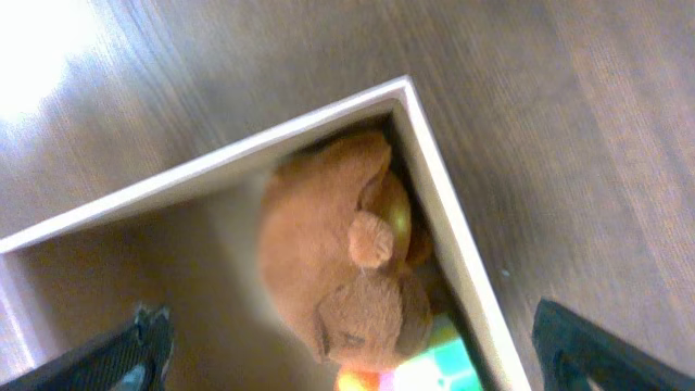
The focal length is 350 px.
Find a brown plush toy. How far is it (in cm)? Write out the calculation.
Pixel: (343, 243)
Edge pixels: (302, 157), (393, 366)
Size in the image = sqrt((393 - 302)**2 + (366 - 157)**2) = 228 px
Physical size ~ 11.1 cm
Depth = focal length * physical size / size in the image = 350 * 11.1 / 228 = 17.0 cm
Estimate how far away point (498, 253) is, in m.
0.242
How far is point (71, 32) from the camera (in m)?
0.243
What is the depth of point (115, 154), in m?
0.245
